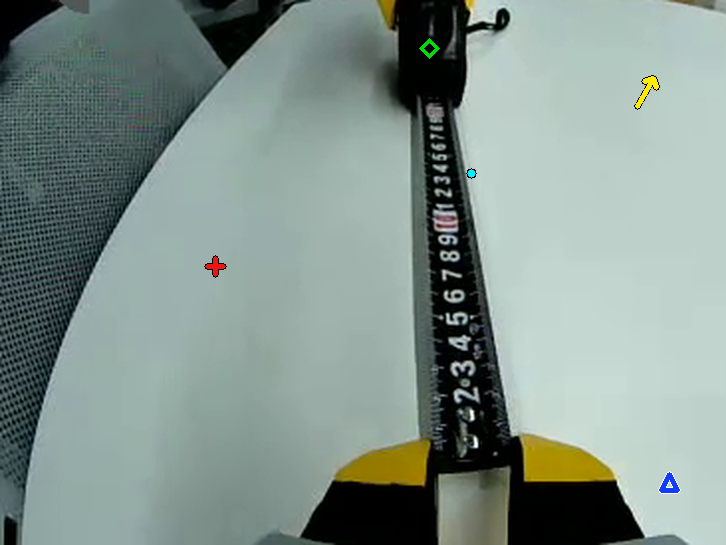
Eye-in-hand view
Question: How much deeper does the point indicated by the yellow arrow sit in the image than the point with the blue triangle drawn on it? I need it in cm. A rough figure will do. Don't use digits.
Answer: Sixteen centimetres.

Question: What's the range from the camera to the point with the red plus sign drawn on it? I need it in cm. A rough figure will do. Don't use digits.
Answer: Twenty centimetres.

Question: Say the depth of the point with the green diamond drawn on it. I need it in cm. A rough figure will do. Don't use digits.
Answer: Twenty-three centimetres.

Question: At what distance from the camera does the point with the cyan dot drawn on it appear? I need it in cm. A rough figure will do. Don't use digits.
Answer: Twenty-one centimetres.

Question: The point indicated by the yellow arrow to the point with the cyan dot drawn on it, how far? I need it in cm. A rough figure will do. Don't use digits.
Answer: Twenty-two centimetres.

